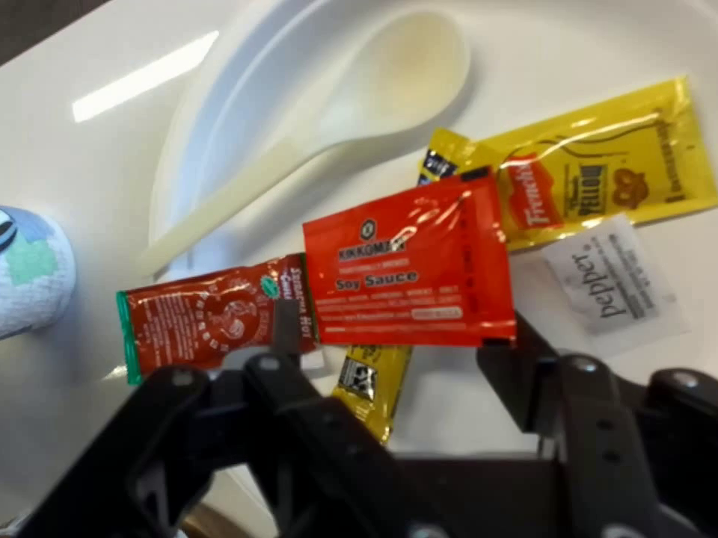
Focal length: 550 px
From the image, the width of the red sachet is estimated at 4.7 centimetres.
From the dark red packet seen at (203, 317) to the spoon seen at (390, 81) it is 10.8 centimetres.
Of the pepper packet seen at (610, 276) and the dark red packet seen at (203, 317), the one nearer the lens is the pepper packet.
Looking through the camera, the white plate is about 16.7 centimetres away.
